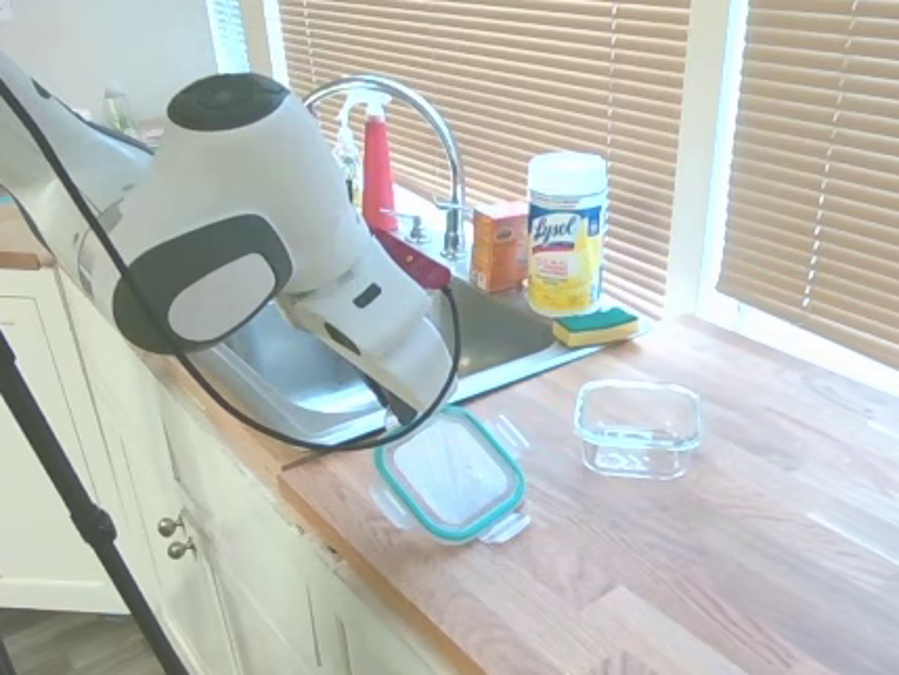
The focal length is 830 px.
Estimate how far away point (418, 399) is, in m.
0.621
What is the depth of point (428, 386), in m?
0.622
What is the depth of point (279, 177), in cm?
50.6
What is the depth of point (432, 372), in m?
0.619
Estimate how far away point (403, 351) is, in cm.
59.9
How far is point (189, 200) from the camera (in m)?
0.485
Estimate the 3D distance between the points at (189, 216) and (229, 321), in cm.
6.7
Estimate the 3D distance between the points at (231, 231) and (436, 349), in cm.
17.2
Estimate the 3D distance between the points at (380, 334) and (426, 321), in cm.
4.3
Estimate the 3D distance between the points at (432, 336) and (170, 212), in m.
0.195
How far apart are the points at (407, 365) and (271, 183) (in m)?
0.158
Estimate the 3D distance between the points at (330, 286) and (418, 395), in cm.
10.1
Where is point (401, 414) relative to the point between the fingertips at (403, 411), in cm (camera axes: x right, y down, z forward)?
0.1, 0.2, -1.8
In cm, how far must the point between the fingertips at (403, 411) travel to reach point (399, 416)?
1.9
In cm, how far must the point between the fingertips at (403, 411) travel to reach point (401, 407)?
2.5
